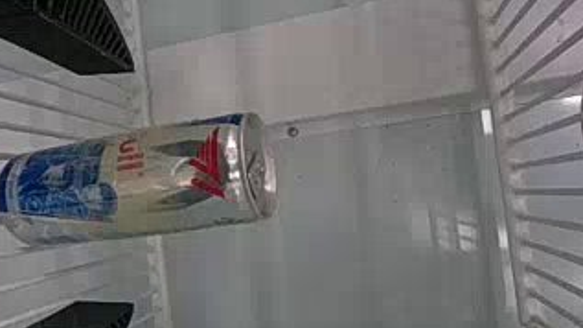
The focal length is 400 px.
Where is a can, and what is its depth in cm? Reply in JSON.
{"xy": [179, 177], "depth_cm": 17.3}
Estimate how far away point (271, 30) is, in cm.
32.9
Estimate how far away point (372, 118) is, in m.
0.323
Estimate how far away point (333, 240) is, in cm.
33.4
